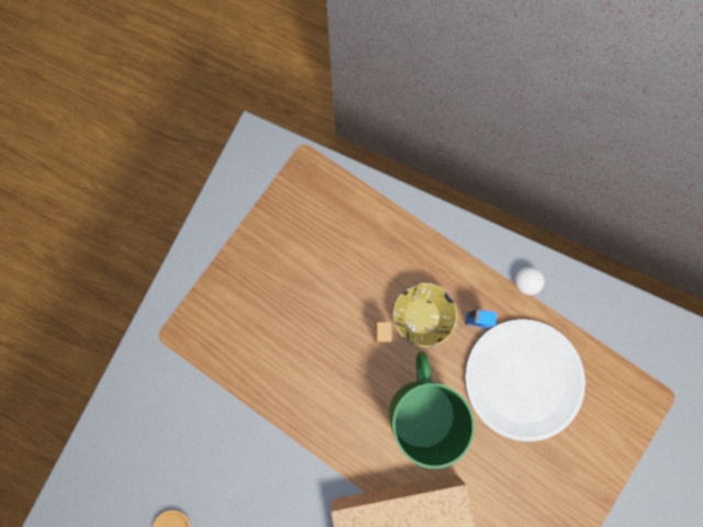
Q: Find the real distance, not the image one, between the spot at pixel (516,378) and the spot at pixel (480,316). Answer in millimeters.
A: approximately 119mm
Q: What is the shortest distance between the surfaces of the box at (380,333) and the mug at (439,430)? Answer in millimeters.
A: approximately 37mm
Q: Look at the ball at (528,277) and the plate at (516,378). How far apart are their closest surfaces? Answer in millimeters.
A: approximately 36mm
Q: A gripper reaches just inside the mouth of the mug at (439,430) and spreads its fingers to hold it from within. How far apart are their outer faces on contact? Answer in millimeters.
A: approximately 91mm
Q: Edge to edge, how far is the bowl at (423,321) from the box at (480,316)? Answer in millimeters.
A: approximately 19mm
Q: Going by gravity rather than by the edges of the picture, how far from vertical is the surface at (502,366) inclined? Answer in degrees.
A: approximately 90 degrees
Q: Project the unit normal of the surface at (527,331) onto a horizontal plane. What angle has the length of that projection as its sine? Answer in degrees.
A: approximately 30 degrees
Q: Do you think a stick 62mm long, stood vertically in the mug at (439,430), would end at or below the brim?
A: yes
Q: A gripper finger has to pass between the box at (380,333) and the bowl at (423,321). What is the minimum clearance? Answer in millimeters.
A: approximately 6mm
